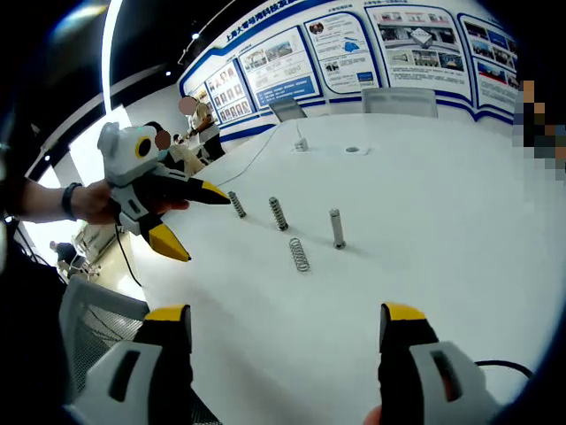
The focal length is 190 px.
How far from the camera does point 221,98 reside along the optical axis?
2885mm

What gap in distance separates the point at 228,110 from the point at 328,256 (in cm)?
368.0

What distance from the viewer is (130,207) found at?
15.1cm

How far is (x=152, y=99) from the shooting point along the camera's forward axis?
115.60 inches

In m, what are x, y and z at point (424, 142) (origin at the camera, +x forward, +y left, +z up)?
(0.413, -0.416, 0.231)

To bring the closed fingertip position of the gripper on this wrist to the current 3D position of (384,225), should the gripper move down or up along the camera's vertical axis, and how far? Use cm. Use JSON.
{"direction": "up", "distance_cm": 5.3}

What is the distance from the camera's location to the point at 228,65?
223.7 cm

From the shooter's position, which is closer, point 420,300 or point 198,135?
point 420,300

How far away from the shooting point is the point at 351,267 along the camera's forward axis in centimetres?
21.2

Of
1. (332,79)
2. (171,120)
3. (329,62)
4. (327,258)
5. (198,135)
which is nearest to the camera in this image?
(327,258)

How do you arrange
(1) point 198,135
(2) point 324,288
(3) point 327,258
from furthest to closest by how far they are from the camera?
(1) point 198,135 → (3) point 327,258 → (2) point 324,288

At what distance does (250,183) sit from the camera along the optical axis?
0.492 metres

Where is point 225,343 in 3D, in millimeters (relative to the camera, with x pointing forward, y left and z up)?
(174, 71, -145)

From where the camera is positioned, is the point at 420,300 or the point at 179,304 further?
the point at 179,304

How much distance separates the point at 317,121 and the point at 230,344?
3.347 ft

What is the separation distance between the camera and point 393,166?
0.358 meters

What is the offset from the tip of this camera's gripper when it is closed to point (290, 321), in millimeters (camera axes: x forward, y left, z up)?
(56, 0, -49)

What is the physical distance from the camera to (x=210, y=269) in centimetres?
28.1

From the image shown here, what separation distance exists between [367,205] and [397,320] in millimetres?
239

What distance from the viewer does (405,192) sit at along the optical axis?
0.924 ft

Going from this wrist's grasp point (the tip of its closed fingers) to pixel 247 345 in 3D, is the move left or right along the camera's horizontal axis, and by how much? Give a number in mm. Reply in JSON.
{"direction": "left", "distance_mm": 48}

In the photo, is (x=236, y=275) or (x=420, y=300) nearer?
(x=420, y=300)

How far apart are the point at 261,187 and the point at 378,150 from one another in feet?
1.092

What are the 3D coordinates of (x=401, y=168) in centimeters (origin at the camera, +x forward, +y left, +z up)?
(34.1, -25.1, 11.1)

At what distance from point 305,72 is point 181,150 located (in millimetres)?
1863

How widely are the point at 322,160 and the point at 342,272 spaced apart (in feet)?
1.119

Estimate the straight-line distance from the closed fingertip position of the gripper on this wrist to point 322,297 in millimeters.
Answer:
81
